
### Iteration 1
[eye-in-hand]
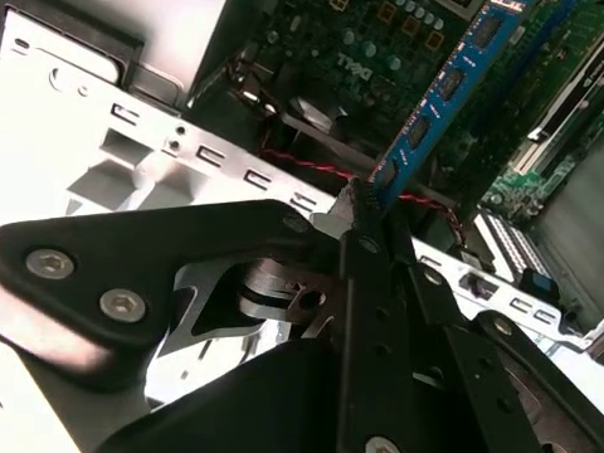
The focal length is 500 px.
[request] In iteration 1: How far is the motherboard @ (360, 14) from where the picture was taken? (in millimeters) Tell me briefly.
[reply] Roughly 326 mm from the viewpoint.
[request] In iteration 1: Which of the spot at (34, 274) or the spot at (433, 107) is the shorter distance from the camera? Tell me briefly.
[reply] That's the spot at (34, 274).

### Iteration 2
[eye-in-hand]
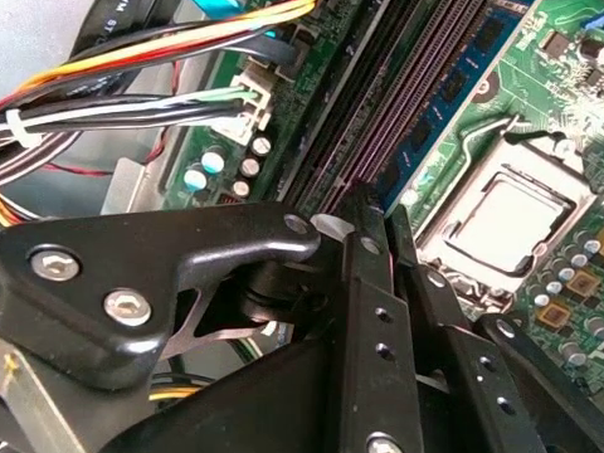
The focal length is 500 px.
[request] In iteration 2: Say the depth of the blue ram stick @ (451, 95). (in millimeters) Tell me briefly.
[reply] 153 mm or so.
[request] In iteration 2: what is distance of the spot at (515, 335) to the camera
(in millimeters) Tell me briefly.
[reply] Looks like 117 mm.
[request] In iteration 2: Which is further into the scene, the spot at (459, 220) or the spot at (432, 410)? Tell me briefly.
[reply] The spot at (459, 220).
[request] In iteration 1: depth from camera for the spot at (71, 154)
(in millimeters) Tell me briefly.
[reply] Its depth is about 406 mm.
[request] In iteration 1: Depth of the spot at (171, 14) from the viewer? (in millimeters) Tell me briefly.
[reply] 203 mm, roughly.
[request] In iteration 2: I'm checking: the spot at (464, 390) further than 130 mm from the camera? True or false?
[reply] False
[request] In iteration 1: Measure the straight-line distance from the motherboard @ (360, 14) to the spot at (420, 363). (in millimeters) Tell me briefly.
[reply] The distance is about 279 mm.
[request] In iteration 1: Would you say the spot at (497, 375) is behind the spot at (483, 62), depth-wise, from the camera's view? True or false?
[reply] False
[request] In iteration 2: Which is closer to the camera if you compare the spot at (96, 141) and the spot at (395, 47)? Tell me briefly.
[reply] That would be the spot at (395, 47).
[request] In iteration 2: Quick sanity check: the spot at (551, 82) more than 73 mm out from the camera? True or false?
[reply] True
